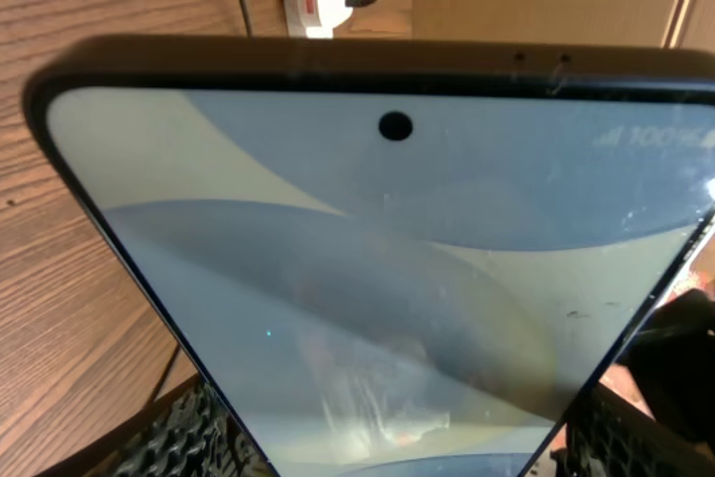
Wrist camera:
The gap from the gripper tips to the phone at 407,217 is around 0.052m.
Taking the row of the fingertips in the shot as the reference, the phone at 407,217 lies above it.
